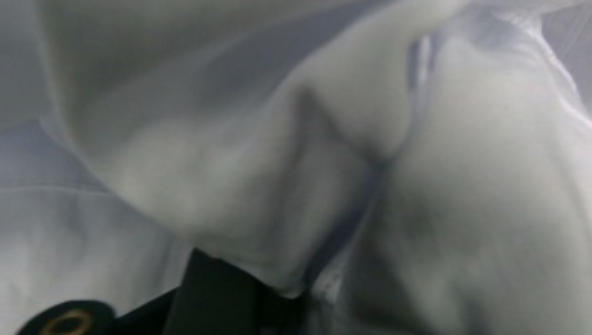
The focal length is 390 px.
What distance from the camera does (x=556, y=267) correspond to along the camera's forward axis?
66mm

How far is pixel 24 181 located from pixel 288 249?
14.2cm

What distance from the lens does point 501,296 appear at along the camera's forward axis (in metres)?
0.066

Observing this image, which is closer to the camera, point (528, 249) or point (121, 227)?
point (528, 249)

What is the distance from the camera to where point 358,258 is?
8.0cm

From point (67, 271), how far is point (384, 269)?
0.442ft

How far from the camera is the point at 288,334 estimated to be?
0.077 meters

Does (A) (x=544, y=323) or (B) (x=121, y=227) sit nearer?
(A) (x=544, y=323)

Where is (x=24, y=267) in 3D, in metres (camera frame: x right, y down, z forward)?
(-0.105, 0.039, 0.154)

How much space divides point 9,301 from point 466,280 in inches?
6.28

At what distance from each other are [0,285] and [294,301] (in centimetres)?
13.1

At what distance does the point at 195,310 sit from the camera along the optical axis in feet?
0.214

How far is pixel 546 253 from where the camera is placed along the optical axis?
0.067 meters

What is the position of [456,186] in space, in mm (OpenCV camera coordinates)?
(31, 4, 74)

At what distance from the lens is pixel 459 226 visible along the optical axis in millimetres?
72

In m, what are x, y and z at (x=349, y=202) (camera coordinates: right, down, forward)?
(0.012, 0.008, 0.083)

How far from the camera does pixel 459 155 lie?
0.250 feet

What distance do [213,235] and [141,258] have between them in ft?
0.292

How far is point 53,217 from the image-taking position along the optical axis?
0.541 feet

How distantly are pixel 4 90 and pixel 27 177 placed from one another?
3.8 centimetres

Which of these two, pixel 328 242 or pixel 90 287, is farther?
pixel 90 287
